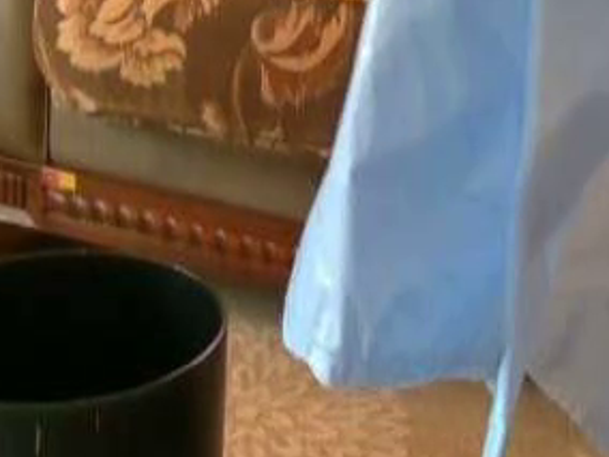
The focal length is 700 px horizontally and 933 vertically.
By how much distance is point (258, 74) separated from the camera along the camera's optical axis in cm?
96.6

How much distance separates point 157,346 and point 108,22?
479mm

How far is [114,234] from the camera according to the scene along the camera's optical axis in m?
1.165

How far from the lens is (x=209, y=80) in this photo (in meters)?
0.988

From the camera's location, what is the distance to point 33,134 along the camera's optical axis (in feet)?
3.906

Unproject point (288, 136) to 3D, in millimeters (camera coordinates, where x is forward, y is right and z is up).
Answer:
(969, -17, 92)

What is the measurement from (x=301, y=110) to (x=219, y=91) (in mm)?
113

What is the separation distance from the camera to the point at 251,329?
117.7cm

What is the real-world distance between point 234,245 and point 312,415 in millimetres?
242

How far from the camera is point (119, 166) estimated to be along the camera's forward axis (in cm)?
115.6

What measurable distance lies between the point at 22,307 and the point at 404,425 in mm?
525

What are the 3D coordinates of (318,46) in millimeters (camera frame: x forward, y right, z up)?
(939, 22, 178)

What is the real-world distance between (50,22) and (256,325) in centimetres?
44.4

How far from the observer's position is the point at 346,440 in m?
0.945

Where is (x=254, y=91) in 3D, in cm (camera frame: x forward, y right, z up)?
(97.1, -6.1, 13.6)

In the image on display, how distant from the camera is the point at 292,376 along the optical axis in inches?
42.01

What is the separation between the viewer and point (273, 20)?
0.955 meters
